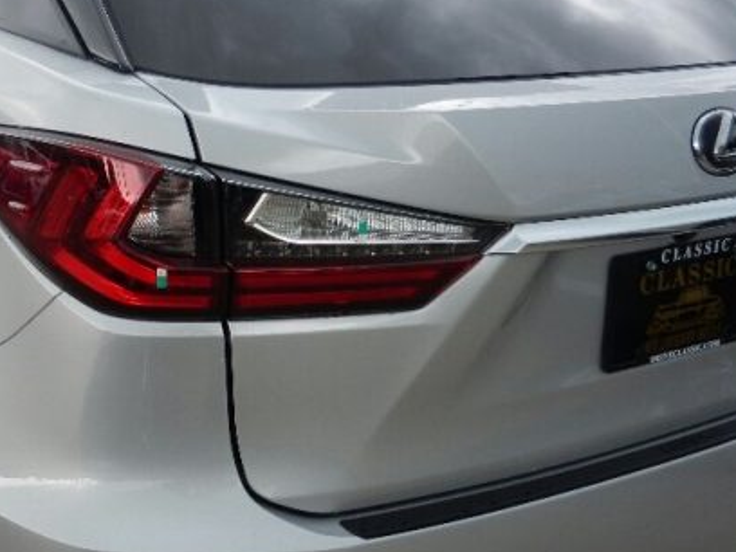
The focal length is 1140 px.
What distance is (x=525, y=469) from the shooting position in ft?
5.37

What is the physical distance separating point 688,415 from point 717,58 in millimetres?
605

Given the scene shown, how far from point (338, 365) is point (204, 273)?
21 centimetres

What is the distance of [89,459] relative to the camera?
4.62ft

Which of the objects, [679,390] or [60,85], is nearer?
[60,85]

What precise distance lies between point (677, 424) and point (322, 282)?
27.2 inches

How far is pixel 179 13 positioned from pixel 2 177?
0.34m

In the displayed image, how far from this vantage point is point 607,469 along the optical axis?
169cm

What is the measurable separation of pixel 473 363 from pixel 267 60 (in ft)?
1.63

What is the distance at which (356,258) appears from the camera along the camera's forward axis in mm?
1436

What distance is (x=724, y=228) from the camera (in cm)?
172

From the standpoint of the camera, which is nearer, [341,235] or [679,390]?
[341,235]

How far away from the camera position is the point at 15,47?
62.3 inches

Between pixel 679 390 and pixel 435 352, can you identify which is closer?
pixel 435 352

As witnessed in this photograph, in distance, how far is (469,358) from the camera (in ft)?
5.00

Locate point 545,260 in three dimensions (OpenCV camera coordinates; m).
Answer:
(0.23, -0.02, 1.55)

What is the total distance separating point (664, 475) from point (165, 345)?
798mm

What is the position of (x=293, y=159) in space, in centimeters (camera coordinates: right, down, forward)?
(-9, -14, 141)

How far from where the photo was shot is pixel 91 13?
155 centimetres

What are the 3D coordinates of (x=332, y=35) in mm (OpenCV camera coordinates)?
(-52, -346, 1645)

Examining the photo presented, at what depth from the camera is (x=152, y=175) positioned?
4.56 ft
